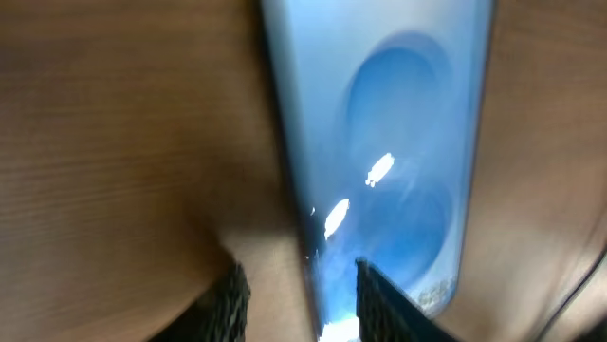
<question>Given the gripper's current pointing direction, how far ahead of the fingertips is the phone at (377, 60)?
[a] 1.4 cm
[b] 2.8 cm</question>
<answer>b</answer>
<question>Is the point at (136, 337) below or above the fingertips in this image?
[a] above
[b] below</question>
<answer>b</answer>
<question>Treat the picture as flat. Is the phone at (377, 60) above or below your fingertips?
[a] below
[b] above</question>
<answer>b</answer>
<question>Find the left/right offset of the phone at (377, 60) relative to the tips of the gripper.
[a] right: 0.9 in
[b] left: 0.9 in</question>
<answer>a</answer>
